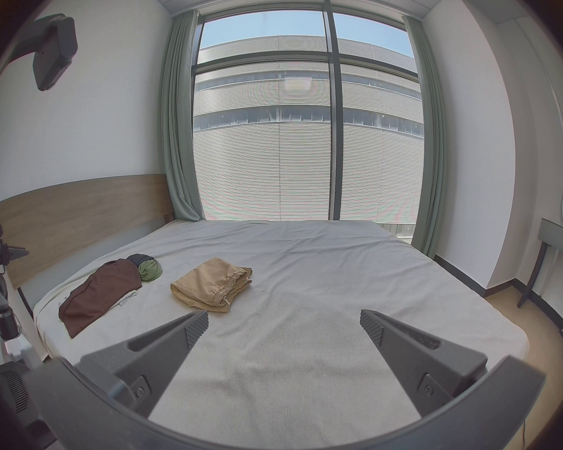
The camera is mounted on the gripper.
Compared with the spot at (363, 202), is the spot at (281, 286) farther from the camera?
No
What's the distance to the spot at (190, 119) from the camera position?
I'd say 1.25m.
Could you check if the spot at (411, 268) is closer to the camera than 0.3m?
No
